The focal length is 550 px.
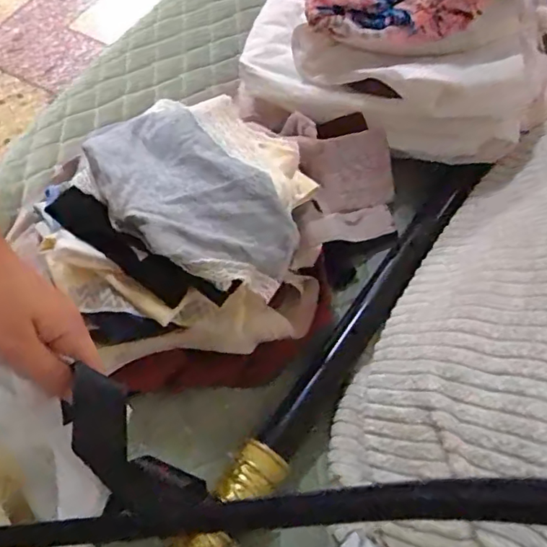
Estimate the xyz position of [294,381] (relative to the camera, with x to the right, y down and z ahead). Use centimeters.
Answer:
(1.8, 9.3, 48.0)

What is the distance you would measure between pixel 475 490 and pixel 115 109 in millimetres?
553

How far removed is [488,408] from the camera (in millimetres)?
338

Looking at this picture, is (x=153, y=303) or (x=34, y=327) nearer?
(x=34, y=327)

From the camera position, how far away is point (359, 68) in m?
0.509

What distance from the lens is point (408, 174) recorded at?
55.1cm

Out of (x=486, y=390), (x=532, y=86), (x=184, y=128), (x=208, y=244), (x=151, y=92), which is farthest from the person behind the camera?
(x=151, y=92)

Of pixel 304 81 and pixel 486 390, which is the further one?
pixel 304 81

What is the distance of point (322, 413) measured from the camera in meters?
0.468

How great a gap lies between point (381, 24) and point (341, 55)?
4.4 cm

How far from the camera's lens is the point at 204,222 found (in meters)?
0.397

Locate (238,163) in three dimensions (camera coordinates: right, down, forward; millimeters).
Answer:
(-26, -83, 413)

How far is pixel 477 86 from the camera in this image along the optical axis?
481 mm

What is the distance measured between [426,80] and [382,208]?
0.128 metres

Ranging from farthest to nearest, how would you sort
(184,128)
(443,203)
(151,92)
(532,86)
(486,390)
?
(151,92) > (443,203) > (532,86) > (184,128) > (486,390)

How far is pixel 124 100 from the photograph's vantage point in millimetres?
658

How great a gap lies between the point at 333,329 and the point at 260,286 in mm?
125

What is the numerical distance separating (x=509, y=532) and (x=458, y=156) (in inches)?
13.48

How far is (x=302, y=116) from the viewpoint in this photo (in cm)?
54.1

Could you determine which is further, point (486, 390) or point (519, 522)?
point (486, 390)

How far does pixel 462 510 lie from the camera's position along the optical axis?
1.109 ft

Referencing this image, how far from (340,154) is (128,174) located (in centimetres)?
23.0

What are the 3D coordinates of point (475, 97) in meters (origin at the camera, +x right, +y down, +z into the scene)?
(0.179, -0.156, 0.487)
